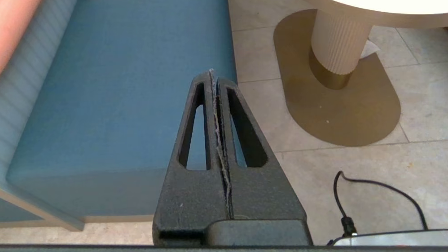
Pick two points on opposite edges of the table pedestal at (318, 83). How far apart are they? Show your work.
Real span ≈ 41.0 cm
Endpoints: (285, 96), (379, 60)
Span in pixels = √((379 − 285)² + (96 − 60)²) = 101 px
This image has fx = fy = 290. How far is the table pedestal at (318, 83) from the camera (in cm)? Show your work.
Depth = focal length × real span ÷ span in pixels = 290 × 41.0 ÷ 101 = 117.7 cm
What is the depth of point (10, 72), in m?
0.745
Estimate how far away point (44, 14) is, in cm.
88.8
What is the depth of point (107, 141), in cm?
67.5
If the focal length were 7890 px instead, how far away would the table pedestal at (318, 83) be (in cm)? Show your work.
Depth = focal length × real span ÷ span in pixels = 7890 × 41.0 ÷ 101 = 3202.9 cm
